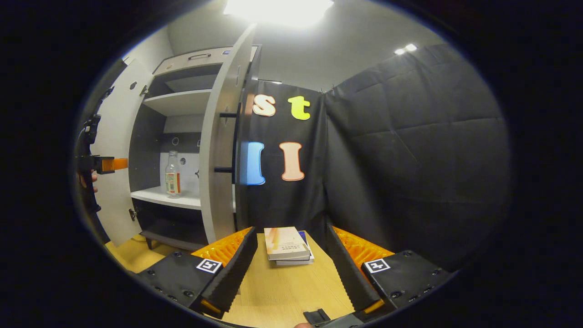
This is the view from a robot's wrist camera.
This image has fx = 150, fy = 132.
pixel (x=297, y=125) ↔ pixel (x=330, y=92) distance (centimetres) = 50
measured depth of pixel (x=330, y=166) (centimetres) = 101
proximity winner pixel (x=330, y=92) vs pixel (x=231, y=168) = pixel (x=231, y=168)
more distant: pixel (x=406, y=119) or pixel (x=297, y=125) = pixel (x=297, y=125)
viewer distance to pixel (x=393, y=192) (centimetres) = 57
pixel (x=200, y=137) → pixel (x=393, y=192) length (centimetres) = 100
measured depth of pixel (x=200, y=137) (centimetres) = 59
